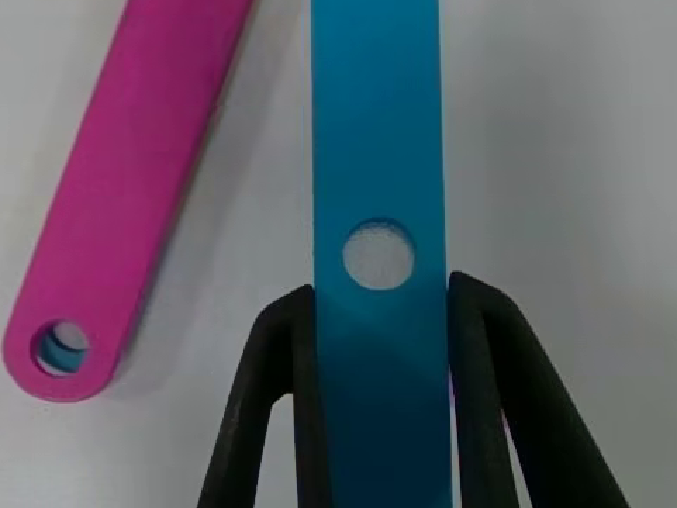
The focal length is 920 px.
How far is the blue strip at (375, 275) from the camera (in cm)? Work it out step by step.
True span ≈ 1.9 cm
Edges: (314, 277), (448, 274)
Apparent span = √((448 − 314)² + (277 − 274)²) = 134 px
Depth = focal length × true span / apparent span = 920 × 1.9 / 134 = 13.0 cm
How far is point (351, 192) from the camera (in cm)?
12.8
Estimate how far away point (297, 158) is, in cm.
16.9
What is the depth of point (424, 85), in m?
0.13
